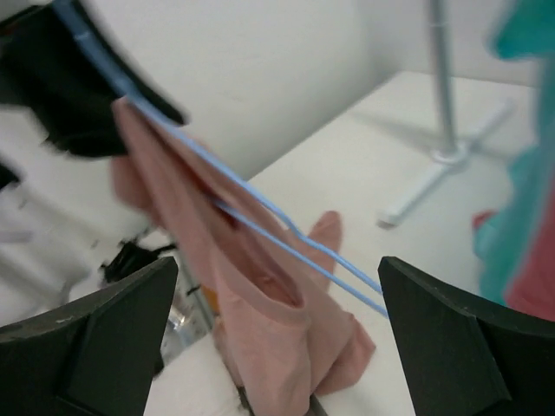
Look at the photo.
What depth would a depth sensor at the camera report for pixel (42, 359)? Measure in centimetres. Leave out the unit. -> 6.5
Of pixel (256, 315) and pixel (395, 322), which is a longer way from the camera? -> pixel (256, 315)
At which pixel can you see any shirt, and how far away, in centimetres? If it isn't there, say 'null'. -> (269, 346), 31.2 cm
